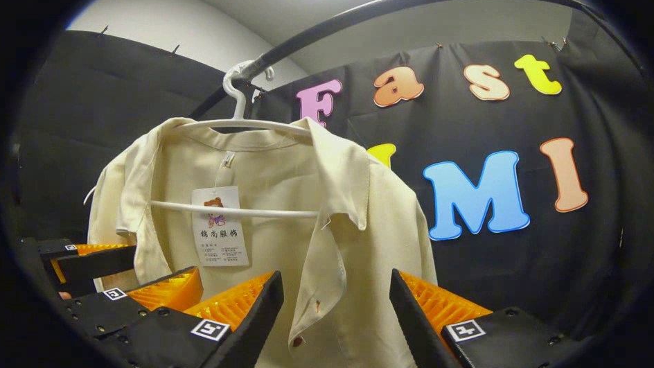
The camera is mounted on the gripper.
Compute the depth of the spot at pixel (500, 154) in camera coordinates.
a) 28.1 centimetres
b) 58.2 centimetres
b
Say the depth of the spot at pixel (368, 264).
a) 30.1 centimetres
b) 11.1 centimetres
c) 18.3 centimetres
c
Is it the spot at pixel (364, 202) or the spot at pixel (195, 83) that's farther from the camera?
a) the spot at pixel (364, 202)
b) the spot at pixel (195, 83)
b
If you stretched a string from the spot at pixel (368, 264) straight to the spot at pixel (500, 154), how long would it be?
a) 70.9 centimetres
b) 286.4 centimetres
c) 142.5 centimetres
a
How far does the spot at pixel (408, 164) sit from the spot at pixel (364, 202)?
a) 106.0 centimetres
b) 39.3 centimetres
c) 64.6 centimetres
c
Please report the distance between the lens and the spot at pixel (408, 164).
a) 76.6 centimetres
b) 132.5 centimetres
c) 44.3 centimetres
a
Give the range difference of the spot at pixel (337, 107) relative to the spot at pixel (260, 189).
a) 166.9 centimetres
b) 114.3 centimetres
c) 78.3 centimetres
c
